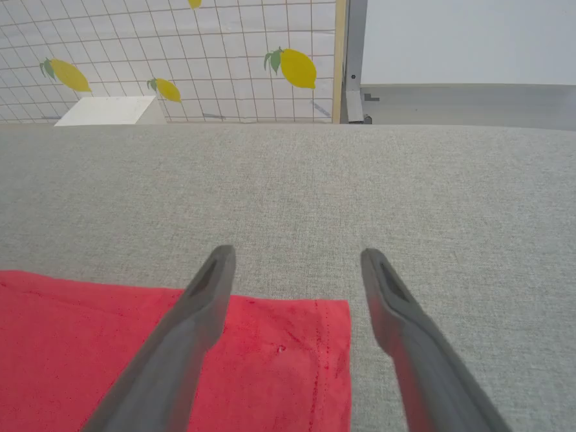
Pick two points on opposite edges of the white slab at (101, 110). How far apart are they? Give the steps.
Actual size ≈ 24.3 cm
Edge pixels: (67, 111), (160, 109)
Size in the image = sqrt((160 - 67)^2 + (111 - 109)^2) = 93 px
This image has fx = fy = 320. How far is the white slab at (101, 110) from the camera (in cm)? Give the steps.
Depth = focal length * actual size / size in the image = 320 * 24.3 / 93 = 83.6 cm
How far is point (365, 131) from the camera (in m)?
0.289
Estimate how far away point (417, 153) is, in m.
0.261
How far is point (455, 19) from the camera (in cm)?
75.0
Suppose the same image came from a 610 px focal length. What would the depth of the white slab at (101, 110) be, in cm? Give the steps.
Depth = focal length * actual size / size in the image = 610 * 24.3 / 93 = 159.4 cm
